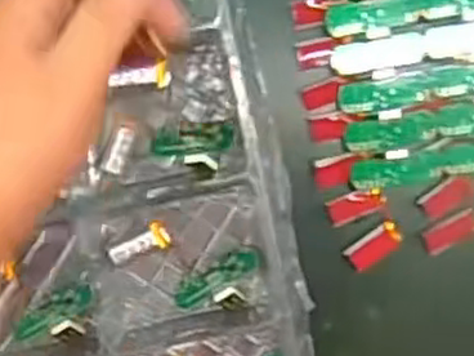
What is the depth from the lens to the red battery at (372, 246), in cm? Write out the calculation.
Edges: (349, 264), (399, 227)
Physical size across the view ≈ 3.4 cm
Size in pixels = √((399 − 349)² + (264 − 227)²) = 62 px
Focal length ≈ 880 px
Depth = focal length × physical size / size in pixels = 880 × 3.4 / 62 = 48.3 cm
